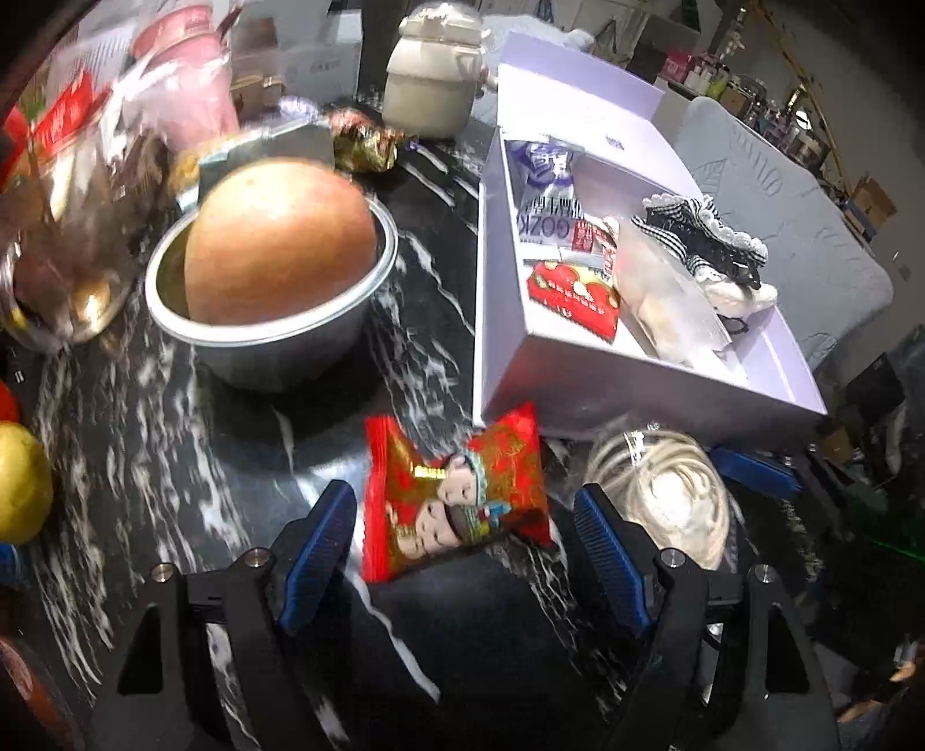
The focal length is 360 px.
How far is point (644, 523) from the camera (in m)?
0.123
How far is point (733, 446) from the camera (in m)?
0.165
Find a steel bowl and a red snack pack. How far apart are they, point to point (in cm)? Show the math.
Steel bowl: at (271, 356), depth ≈ 10.0 cm
Red snack pack: at (422, 509), depth ≈ 9.9 cm
Difference across the image ≈ 6.6 cm
Depth difference = 10.0 − 9.9 = 0.1 cm
Distance = √(difference across the image² + depth difference²) = √(6.6² + 0.1²) = 6.6 cm
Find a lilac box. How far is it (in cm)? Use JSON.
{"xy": [560, 95], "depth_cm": 28.0}
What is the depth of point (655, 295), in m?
0.168
